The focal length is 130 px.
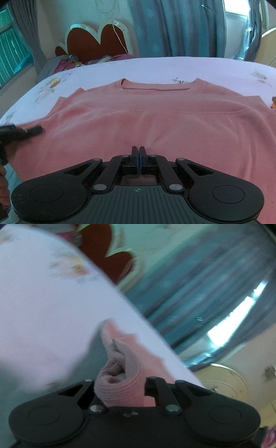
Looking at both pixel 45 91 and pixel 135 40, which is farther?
pixel 135 40

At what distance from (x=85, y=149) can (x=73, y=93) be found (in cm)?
21.9

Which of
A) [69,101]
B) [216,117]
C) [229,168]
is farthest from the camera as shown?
[69,101]

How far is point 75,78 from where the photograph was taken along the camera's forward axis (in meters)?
0.448

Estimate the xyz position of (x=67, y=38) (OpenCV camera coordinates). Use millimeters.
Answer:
(-1017, -1162, 1370)

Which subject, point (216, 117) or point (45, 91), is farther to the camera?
point (45, 91)

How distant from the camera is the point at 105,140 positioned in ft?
0.620

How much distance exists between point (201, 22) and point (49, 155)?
1.266 metres

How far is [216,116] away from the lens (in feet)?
0.570

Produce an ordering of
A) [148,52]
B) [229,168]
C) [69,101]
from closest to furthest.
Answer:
[229,168] < [69,101] < [148,52]

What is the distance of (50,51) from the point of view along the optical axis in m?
1.564

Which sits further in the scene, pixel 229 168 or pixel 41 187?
pixel 229 168

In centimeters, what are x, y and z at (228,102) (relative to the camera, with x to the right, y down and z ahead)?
(16.2, -2.9, 18.5)

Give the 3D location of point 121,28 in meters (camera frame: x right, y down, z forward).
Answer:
(-0.178, -0.970, 1.100)

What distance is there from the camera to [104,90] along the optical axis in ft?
1.001

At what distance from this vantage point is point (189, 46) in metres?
0.974

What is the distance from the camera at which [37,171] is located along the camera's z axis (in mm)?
166

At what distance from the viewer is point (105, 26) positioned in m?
1.127

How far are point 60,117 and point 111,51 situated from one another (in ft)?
4.410

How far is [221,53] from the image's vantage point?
0.835 m

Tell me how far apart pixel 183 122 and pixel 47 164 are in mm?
239

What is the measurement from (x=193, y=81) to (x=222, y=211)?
0.265 metres

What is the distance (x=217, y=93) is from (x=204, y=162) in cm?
14.6
